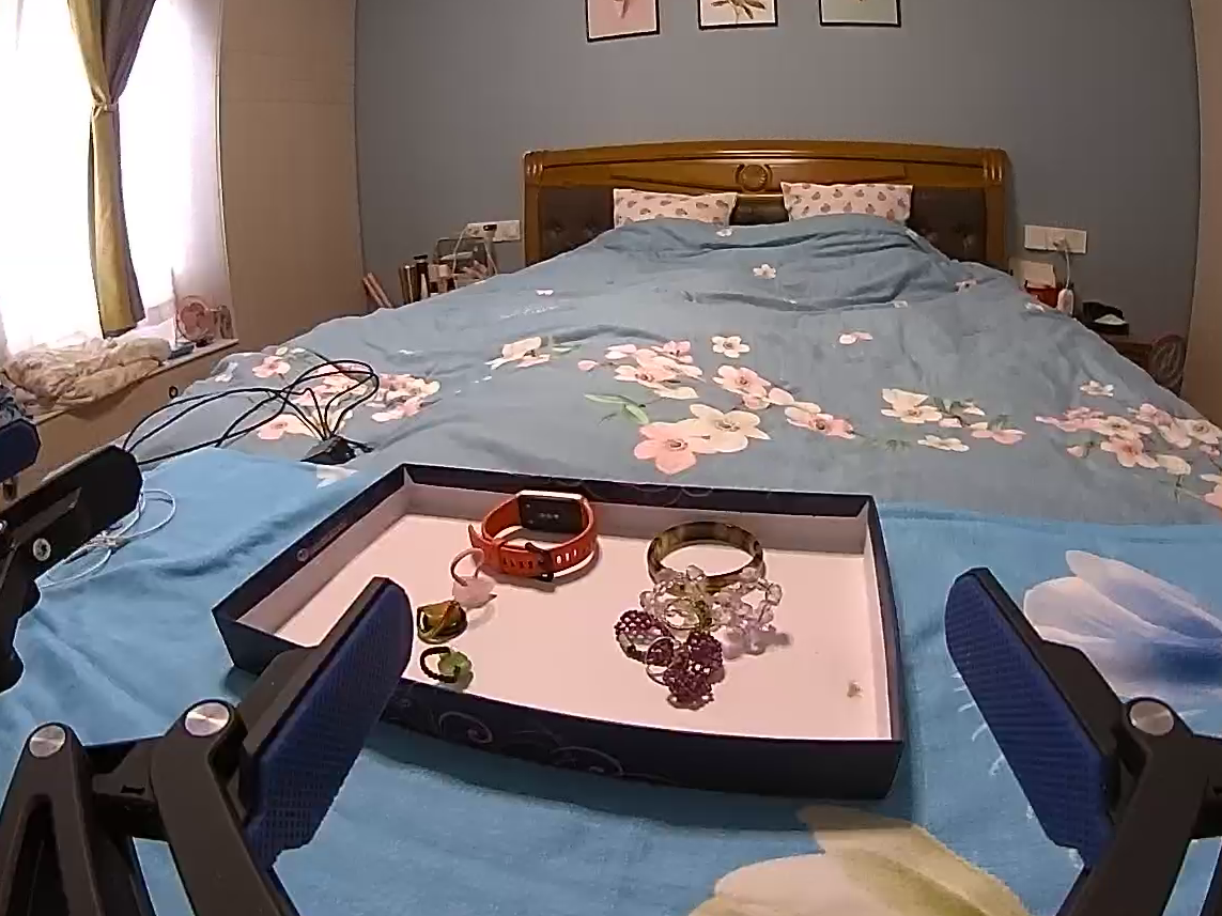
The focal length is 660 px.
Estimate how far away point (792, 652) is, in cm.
27.7
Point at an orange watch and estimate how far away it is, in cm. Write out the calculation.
Location: (531, 511)
Edges: (469, 536), (597, 536)
Size in the image = 597 − 469 = 128 px
Actual size ≈ 7.1 cm
Depth = focal length × actual size ÷ size in the image = 660 × 7.1 ÷ 128 = 36.6 cm
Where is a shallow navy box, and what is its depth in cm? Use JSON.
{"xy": [805, 714], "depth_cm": 23.9}
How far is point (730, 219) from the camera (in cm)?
220.4
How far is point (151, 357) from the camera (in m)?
1.778
